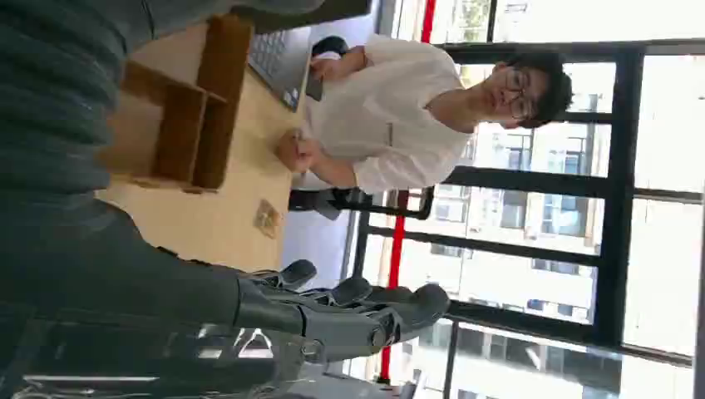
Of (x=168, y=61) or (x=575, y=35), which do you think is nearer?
(x=168, y=61)

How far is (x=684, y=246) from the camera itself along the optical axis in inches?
112.60

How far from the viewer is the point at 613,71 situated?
2982 millimetres

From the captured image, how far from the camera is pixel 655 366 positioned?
2.895 meters

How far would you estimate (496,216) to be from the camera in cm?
349.1

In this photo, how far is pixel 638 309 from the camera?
2915 mm

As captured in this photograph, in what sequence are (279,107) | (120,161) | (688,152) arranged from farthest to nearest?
(688,152) → (279,107) → (120,161)

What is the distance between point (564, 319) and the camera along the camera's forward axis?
3.143m

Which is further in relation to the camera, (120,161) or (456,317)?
(456,317)

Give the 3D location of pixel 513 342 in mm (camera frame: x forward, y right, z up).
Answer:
(3312, 1483, -1297)

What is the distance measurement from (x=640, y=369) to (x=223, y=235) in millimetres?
3712

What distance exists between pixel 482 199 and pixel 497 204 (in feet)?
0.485

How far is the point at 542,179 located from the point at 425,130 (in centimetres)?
264.5

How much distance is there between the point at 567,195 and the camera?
3241mm

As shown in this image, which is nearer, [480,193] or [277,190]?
[277,190]

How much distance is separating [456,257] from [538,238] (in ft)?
2.513

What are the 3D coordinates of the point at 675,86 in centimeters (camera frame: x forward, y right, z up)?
(282.3, 255.2, 92.3)

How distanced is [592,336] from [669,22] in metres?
2.647

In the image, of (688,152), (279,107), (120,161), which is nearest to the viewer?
(120,161)

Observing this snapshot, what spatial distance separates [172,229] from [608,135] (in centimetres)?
359.3

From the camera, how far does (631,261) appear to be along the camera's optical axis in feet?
9.787

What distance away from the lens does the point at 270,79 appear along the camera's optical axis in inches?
26.51

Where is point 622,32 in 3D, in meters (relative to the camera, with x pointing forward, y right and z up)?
(3.038, 2.296, 1.457)
